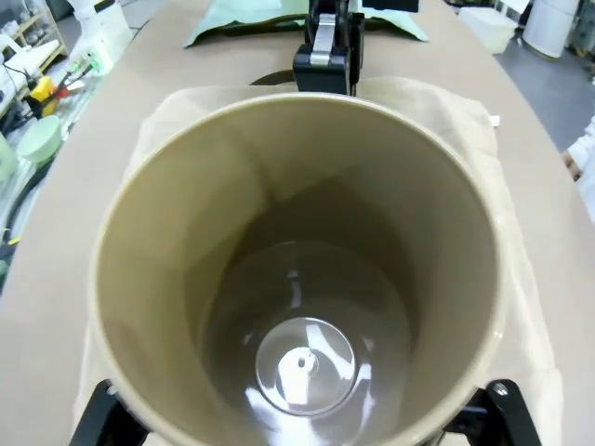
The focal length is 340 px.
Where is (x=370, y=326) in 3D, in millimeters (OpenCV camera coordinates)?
(32, 44, 151)

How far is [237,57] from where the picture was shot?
40.2 cm

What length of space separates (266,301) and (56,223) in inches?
10.20

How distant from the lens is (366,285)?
15.6 centimetres

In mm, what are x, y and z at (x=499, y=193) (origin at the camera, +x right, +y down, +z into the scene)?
(174, -33, 261)

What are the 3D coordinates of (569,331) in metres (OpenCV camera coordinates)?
(0.205, 0.077, 0.193)

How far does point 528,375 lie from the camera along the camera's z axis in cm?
17.9

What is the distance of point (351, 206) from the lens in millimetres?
139

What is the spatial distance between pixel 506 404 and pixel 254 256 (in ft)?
0.408

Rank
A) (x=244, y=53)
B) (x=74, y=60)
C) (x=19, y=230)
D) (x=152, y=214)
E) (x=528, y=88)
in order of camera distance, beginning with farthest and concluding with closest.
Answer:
(x=528, y=88), (x=74, y=60), (x=19, y=230), (x=244, y=53), (x=152, y=214)

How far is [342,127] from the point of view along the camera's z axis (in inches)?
4.48

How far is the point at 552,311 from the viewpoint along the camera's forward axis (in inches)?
8.00

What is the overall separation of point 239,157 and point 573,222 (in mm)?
301

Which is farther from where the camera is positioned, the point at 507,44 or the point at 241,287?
the point at 507,44

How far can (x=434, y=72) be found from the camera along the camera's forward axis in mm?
365

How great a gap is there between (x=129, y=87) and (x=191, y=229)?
0.381 meters

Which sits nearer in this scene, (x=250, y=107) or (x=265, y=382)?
(x=250, y=107)

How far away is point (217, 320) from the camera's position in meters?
0.151

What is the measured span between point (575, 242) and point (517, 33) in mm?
3339

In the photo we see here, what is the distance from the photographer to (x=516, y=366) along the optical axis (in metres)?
0.182

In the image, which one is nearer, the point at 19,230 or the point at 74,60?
the point at 19,230

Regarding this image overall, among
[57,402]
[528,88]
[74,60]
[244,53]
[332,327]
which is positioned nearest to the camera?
[332,327]

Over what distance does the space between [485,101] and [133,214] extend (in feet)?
1.260
